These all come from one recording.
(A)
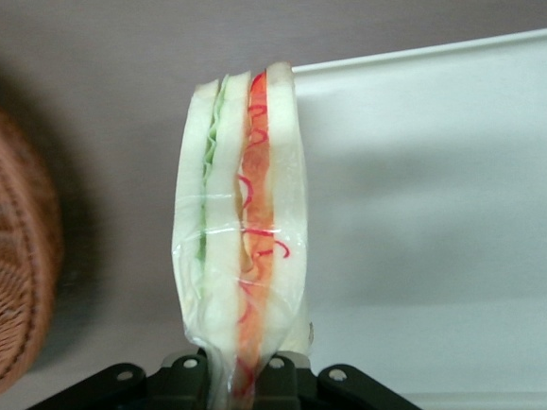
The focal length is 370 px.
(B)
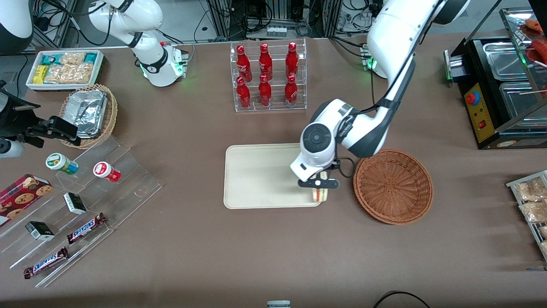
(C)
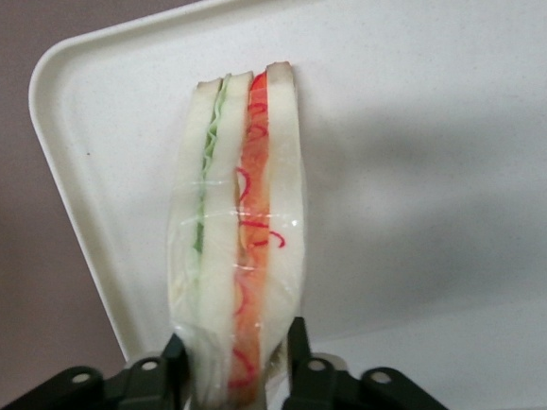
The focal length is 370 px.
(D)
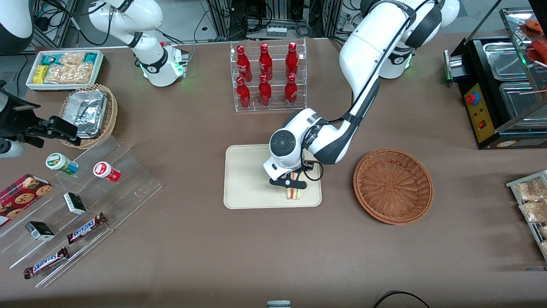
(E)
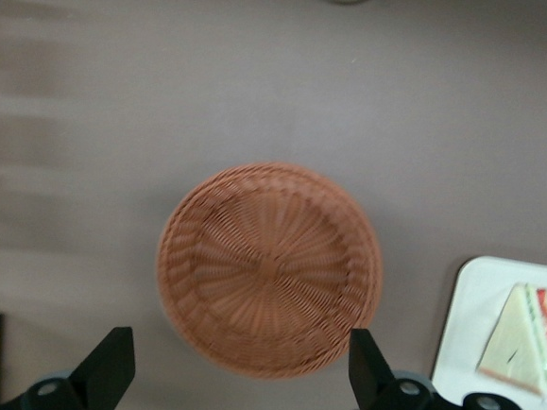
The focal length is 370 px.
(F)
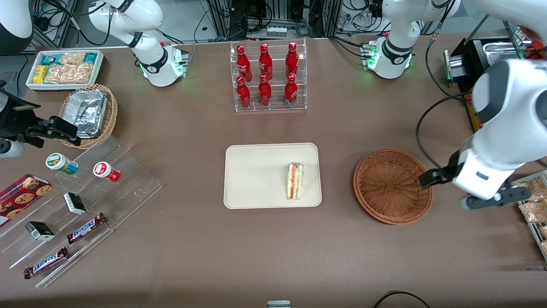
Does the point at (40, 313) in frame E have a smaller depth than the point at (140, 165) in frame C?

no

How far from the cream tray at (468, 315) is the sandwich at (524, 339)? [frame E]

8.9 centimeters

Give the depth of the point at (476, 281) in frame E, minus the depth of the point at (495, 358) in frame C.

30.7 centimeters

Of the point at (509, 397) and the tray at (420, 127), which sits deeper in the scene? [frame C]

the point at (509, 397)

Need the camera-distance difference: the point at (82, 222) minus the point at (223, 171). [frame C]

6.3 centimeters

